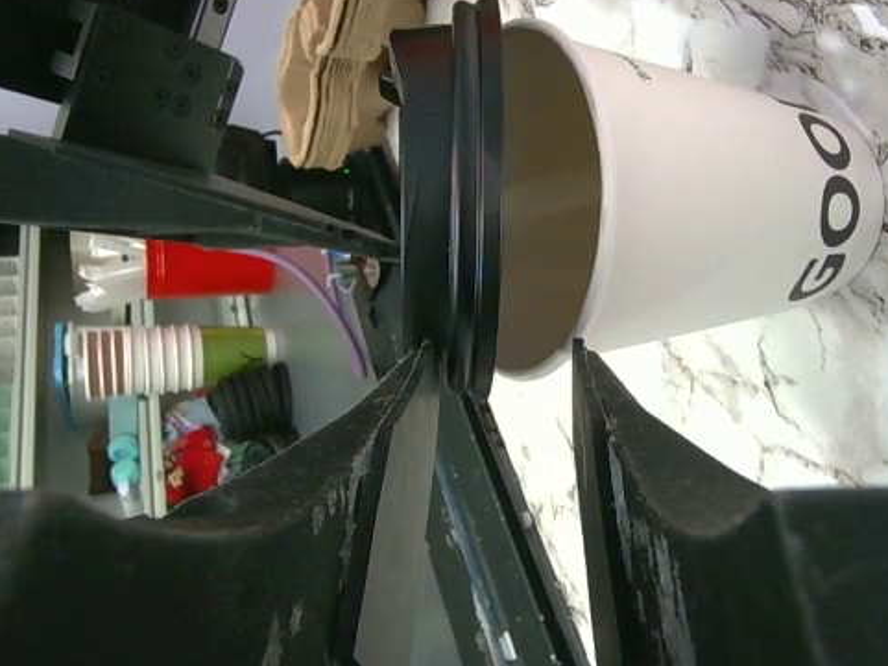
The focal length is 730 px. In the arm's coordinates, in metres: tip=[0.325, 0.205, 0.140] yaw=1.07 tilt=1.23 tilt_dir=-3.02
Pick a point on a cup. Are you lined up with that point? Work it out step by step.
Cup: pixel (678, 203)
Spot straight below the gripper: (503, 368)
Error right in the image: about 0.014 m
Error up in the image: about 0.034 m
Image right, in the arm's axes = (cos(yaw), sin(yaw)) = (cos(1.07), sin(1.07)) = (0.480, 0.877)
Image up, in the arm's axes = (-sin(yaw), cos(yaw)) = (-0.877, 0.480)
Move = error right * image right + error up * image up = 0.014 * (0.480, 0.877) + 0.034 * (-0.877, 0.480) = (-0.023, 0.029) m
New position = tip + move = (0.325, 0.205) + (-0.023, 0.029) = (0.302, 0.234) m
Length of the move = sqrt((-0.023)^2 + 0.029^2) = 0.037 m
Lined up (within 0.02 m)? 0.037 >= 0.02, so no
